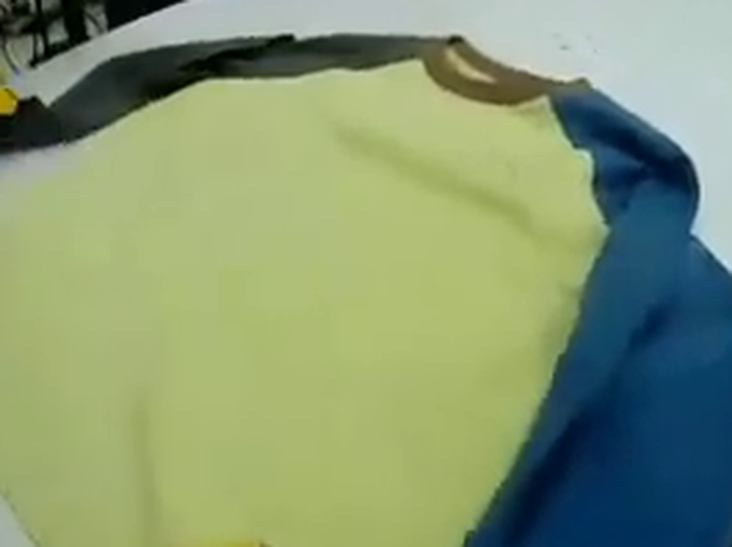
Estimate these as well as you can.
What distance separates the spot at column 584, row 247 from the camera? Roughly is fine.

roughly 11 inches

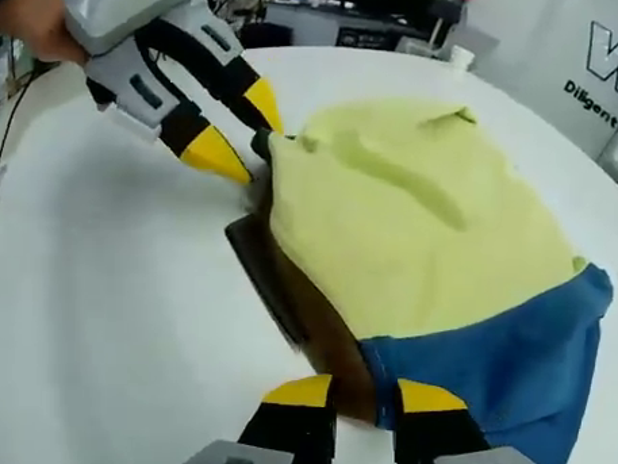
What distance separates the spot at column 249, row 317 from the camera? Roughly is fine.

roughly 6 inches

